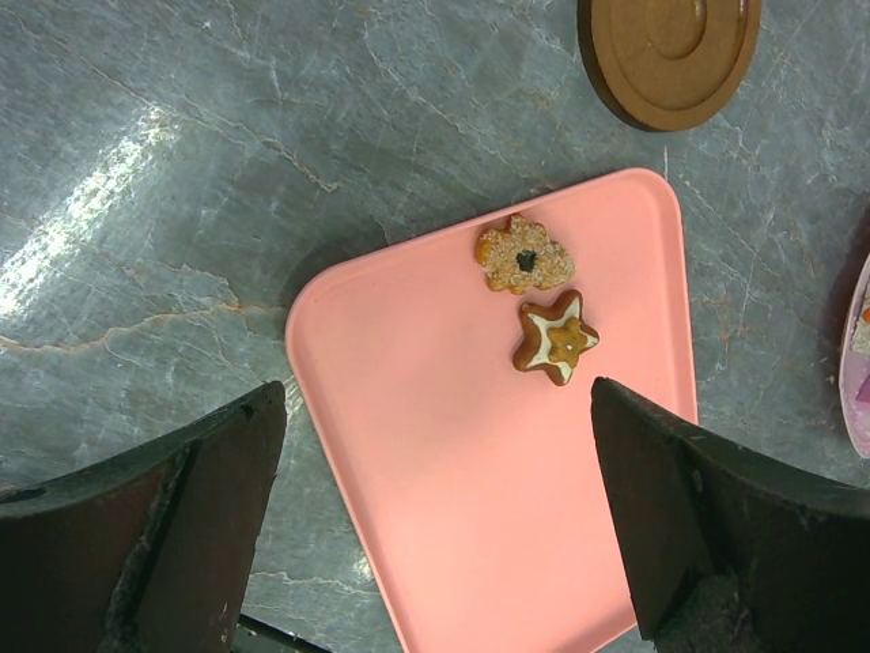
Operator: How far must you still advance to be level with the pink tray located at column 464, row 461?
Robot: 2.0in
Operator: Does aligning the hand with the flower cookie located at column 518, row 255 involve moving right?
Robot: yes
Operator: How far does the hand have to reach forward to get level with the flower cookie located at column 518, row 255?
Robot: 4.5in
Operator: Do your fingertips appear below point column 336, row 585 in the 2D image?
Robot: no
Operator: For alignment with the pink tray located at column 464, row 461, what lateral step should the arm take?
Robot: right by 0.5in
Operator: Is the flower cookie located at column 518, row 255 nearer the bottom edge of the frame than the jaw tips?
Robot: no
